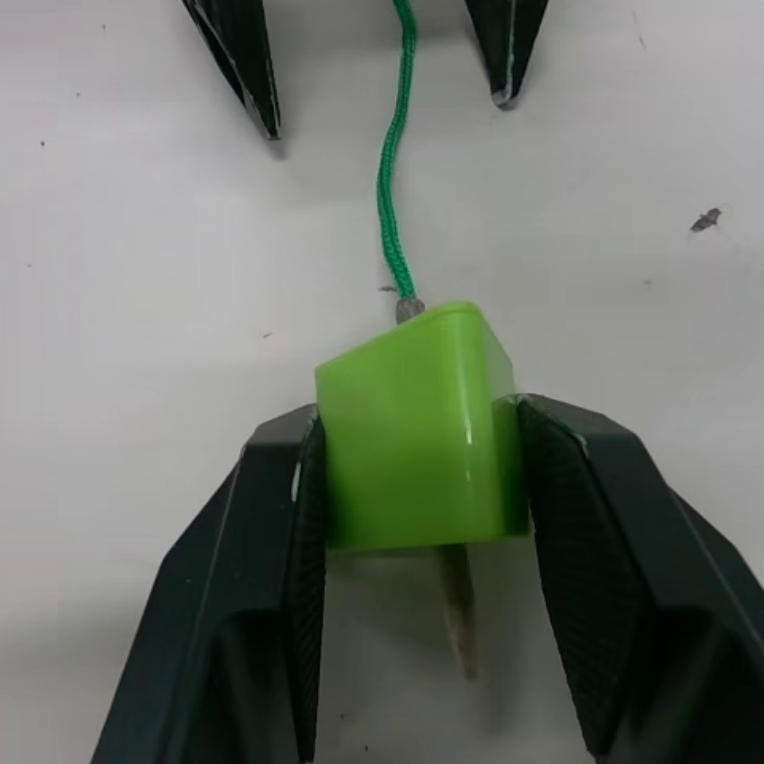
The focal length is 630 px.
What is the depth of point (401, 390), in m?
0.08
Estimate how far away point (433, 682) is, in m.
0.09
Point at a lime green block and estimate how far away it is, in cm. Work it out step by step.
Location: (414, 430)
Edges: (410, 319), (432, 546)
Span in the image = √((432 − 410)² + (546 − 319)²) = 228 px
True span ≈ 2.9 cm
Distance = focal length × true span ÷ span in the image = 630 × 2.9 ÷ 228 = 8.0 cm
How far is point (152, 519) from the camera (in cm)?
9.4
